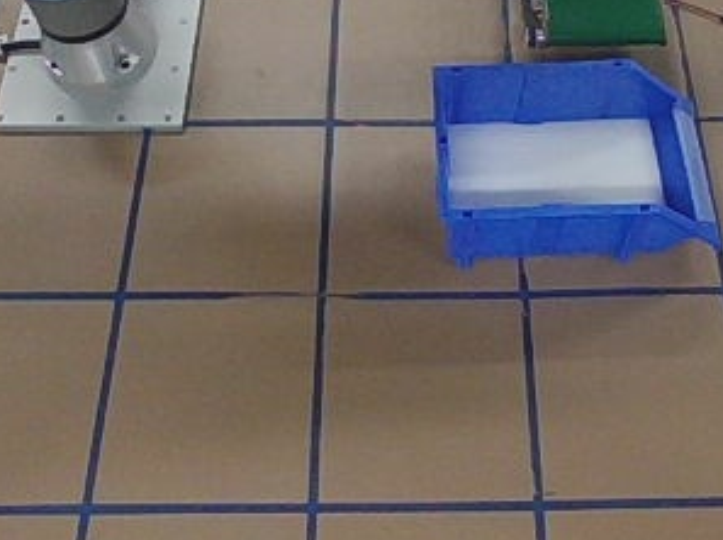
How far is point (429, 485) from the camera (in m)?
0.955
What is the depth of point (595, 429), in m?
0.983
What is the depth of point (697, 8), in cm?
126.7
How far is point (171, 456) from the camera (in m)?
0.975
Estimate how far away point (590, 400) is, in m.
0.998
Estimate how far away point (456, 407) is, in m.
0.998
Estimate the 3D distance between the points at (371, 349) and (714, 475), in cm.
39.5
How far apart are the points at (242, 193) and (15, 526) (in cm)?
44.1
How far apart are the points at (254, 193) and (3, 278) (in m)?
0.312
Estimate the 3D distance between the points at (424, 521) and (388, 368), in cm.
16.9
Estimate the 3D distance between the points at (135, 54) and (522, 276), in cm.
58.2
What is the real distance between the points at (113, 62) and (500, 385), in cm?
64.0
